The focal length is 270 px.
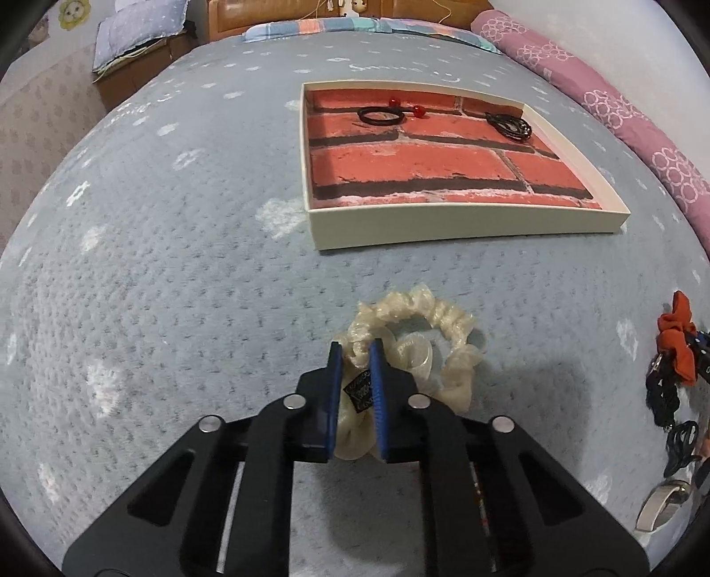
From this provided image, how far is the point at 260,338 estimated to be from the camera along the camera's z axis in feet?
0.452

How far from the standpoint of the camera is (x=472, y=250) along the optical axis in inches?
6.83

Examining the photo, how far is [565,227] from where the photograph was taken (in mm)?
179

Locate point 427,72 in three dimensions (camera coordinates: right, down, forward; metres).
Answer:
(0.153, -0.439, 0.435)

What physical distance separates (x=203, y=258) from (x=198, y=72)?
747mm

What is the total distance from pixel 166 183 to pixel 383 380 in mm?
260

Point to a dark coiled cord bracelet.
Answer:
(510,124)

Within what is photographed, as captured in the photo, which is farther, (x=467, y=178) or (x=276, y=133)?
(x=276, y=133)

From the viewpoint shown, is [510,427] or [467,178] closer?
[510,427]

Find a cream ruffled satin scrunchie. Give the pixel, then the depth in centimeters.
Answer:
(417, 341), 12.7 centimeters

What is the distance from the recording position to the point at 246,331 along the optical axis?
139 millimetres

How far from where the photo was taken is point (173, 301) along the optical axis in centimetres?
14.4

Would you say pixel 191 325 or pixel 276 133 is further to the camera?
pixel 276 133

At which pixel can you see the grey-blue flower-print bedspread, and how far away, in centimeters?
(177, 266), 15.8 centimeters

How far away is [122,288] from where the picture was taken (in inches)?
5.74

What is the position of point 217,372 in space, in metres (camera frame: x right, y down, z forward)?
(-0.072, 0.047, 0.126)

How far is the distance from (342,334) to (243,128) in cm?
26.6

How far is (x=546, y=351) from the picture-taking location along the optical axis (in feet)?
0.447

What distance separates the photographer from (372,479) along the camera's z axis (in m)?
0.104

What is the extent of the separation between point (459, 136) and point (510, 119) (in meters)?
0.131
